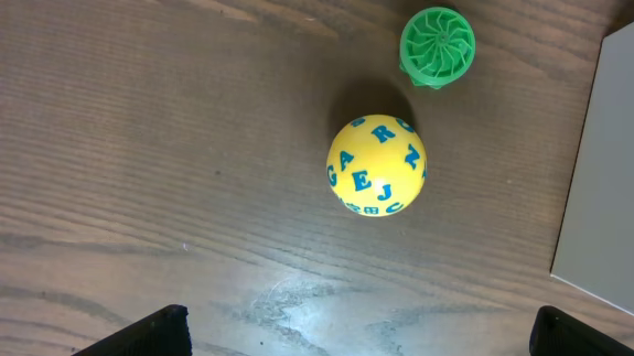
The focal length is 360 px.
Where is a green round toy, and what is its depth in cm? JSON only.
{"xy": [437, 44], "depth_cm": 24.2}
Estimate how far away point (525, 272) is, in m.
0.279
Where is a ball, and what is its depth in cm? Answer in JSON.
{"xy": [376, 165], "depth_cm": 20.8}
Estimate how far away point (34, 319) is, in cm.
27.4
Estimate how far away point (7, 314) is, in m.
0.273
